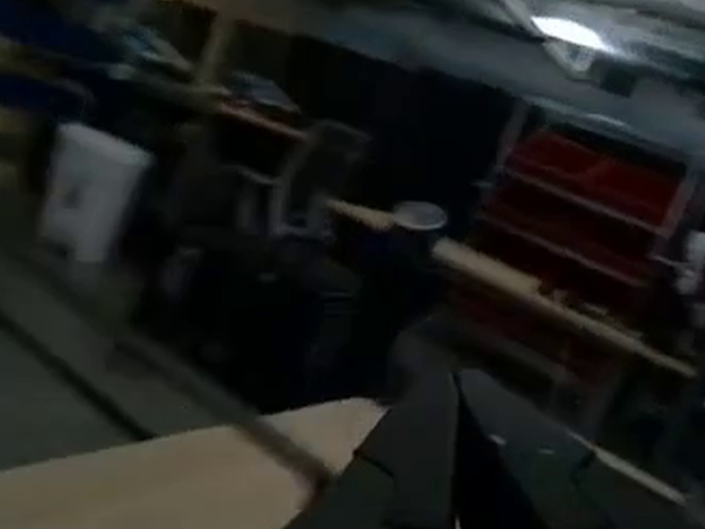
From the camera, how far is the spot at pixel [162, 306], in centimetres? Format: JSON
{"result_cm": 285.7}
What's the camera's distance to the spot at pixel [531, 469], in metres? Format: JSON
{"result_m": 0.070}
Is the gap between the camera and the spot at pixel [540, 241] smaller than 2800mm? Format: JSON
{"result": false}
